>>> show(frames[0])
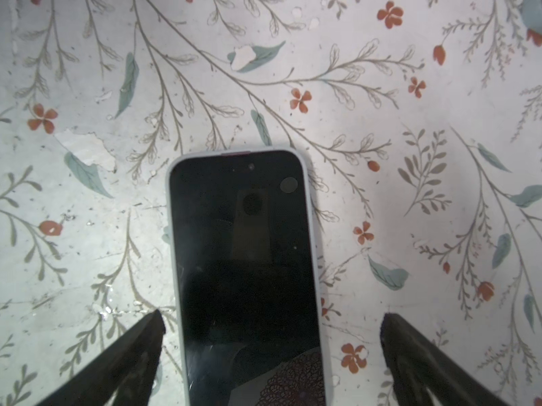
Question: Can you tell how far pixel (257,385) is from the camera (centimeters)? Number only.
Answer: 12.7

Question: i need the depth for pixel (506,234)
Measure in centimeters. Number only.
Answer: 14.5

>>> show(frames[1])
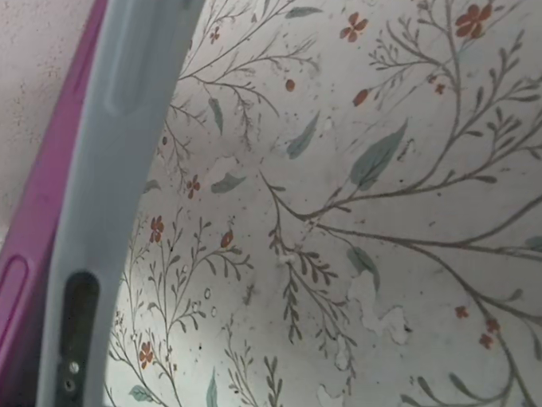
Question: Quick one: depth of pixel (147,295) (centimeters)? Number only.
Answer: 36.6

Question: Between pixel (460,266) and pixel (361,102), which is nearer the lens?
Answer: pixel (460,266)

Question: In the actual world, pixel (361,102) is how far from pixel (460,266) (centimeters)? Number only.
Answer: 8.0

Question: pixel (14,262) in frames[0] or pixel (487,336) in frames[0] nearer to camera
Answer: pixel (14,262) in frames[0]

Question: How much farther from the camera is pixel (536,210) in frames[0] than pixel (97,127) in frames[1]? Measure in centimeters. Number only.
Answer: 7.8

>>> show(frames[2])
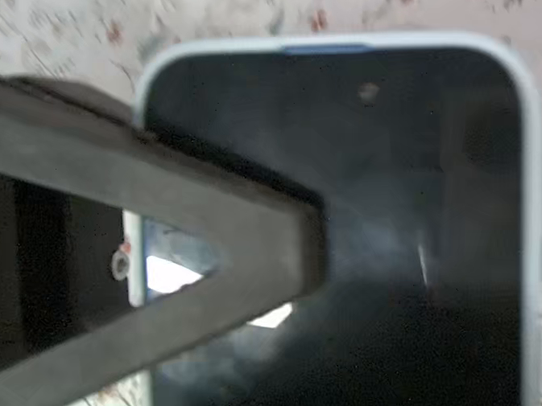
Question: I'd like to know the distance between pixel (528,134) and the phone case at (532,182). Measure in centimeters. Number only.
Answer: 0.7

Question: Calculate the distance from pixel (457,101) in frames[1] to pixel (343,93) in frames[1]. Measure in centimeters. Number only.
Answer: 5.4

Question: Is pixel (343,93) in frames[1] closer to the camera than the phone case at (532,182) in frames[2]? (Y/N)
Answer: N

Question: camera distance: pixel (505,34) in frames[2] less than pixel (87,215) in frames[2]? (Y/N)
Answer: N

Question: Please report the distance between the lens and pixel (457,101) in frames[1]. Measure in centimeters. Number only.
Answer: 22.7

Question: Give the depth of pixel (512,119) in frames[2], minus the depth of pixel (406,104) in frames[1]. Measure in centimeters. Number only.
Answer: -16.4

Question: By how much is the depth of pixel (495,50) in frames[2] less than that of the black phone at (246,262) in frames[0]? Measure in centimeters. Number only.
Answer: 4.4

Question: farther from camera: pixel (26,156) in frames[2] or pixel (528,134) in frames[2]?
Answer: pixel (26,156) in frames[2]

